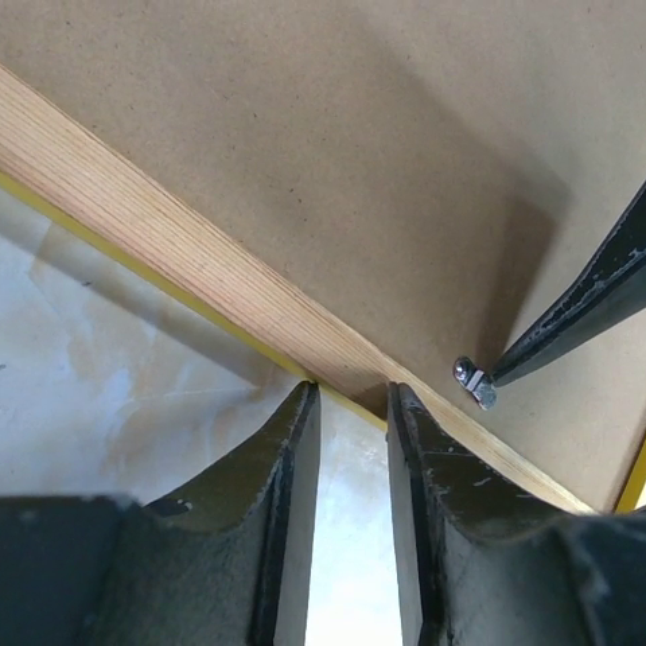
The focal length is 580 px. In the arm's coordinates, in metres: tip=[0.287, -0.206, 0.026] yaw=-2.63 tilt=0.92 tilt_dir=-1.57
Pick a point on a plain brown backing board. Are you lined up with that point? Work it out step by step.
Plain brown backing board: at (416, 144)
Where the gripper would land, going straight down: (352, 398)
Offset right in the picture ≈ 0.023 m
Offset up in the picture ≈ 0.066 m
Picture right, in the arm's axes = (cos(yaw), sin(yaw)) = (cos(-2.63), sin(-2.63)) = (-0.872, -0.490)
Picture up, in the arm's axes = (-sin(yaw), cos(yaw)) = (0.490, -0.872)
Move = offset right × picture right + offset up × picture up = 0.023 × (-0.872, -0.490) + 0.066 × (0.490, -0.872) = (0.012, -0.069) m
New position = tip + move = (0.287, -0.206) + (0.012, -0.069) = (0.299, -0.275) m
Distance to move = √(0.012² + (-0.069)²) = 0.070 m
Lined up (within 0.02 m)? 0.070 ≥ 0.02, so no
